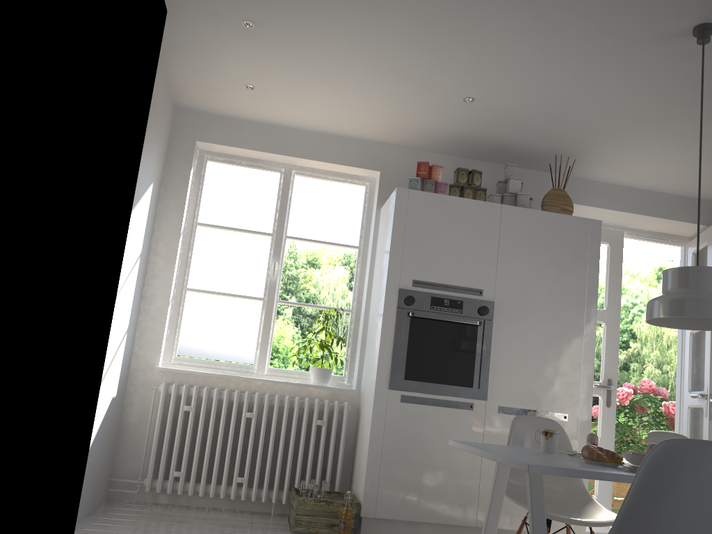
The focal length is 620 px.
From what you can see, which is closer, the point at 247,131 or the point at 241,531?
the point at 241,531

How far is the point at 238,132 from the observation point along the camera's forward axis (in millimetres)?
4245

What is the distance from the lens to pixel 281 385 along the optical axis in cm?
405

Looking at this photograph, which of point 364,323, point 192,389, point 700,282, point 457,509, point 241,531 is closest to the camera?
point 700,282

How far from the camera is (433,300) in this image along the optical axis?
375 centimetres

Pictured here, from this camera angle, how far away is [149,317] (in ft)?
13.1

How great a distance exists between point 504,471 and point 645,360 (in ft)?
40.0

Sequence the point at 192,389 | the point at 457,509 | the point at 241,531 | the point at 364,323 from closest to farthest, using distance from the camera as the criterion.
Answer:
the point at 241,531 → the point at 457,509 → the point at 192,389 → the point at 364,323

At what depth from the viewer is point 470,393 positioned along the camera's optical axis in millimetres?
3702

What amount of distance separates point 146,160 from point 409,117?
5.36ft

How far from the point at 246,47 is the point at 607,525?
2.90m

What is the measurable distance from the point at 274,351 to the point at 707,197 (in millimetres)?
9363

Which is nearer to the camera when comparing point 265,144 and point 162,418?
point 162,418

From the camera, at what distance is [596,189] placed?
4612 mm

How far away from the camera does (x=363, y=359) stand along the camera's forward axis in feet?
13.6

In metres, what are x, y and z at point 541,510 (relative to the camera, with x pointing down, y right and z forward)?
(0.75, 0.64, 2.12)

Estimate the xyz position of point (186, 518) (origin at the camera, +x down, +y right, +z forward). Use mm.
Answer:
(1300, -968, 3524)

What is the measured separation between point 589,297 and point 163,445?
281 cm

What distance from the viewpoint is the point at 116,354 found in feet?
11.5

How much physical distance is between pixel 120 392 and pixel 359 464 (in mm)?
1522

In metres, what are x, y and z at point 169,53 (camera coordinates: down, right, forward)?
(-1.34, -1.05, 3.48)

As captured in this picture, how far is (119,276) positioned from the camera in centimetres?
250

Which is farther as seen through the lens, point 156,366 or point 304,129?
point 304,129
